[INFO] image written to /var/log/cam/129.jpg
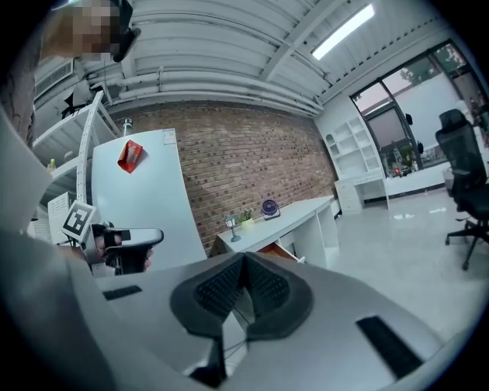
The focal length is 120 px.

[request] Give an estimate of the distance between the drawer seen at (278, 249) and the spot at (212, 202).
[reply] 2.5 ft
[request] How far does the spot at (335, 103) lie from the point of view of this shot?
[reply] 6.4 ft
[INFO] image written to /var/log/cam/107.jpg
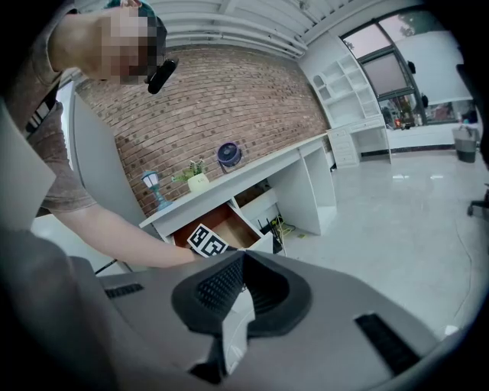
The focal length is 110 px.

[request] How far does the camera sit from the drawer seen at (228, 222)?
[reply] 1.8 ft
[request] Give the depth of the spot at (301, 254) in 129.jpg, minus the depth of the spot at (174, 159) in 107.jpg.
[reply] 1.6 ft
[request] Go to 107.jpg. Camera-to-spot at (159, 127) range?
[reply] 2.4 ft
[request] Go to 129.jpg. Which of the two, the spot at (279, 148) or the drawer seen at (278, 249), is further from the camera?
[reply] the spot at (279, 148)
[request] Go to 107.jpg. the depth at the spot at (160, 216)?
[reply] 1.0 ft
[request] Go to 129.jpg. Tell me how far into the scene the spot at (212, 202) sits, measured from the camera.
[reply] 3.9 ft
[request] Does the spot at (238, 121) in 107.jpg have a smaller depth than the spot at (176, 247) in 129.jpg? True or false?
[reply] false
